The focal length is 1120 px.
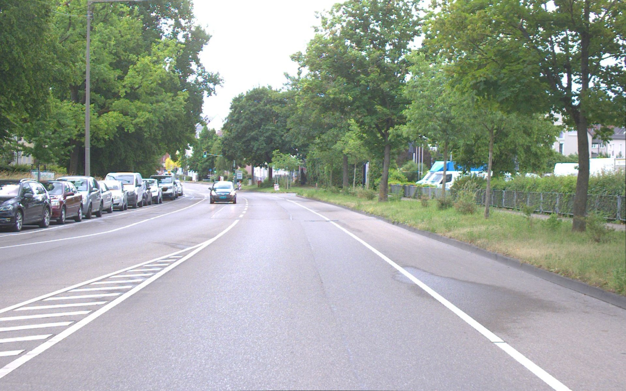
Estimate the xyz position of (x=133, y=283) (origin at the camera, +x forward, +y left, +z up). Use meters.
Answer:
(16.04, 2.55, -1.31)

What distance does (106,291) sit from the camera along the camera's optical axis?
15.1 metres

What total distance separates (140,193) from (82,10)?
21989 mm

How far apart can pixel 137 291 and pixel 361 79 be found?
42.6 m

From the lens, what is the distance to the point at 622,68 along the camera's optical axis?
972 inches

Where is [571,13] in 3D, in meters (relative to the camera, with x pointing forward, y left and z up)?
(24.77, -5.77, 3.91)

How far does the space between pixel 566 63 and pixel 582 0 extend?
293 cm

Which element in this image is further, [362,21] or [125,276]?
[362,21]

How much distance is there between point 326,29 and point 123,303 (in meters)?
47.2

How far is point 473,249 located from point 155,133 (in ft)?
178

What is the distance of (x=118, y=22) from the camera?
79036mm

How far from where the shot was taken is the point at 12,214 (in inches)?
1200

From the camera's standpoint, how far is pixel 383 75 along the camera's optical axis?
177 ft

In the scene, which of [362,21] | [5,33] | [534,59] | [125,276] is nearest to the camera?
[125,276]

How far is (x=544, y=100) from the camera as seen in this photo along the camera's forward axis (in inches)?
969

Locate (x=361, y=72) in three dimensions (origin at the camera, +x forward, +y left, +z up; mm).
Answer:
(59427, -2703, 6286)

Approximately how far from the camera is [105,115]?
241 feet

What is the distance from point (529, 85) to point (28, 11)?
76.7 ft

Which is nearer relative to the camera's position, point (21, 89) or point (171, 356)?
point (171, 356)

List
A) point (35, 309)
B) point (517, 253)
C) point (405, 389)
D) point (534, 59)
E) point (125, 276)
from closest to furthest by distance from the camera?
point (405, 389)
point (35, 309)
point (125, 276)
point (517, 253)
point (534, 59)

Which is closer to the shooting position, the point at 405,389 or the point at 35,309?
the point at 405,389

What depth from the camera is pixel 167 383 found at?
27.8ft

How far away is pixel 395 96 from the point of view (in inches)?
2201
